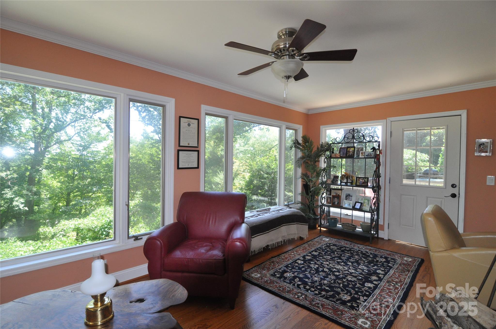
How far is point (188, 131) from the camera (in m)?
2.86
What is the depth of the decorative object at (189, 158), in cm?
287.7
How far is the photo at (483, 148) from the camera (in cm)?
295.0
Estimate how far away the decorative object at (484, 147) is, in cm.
295.0
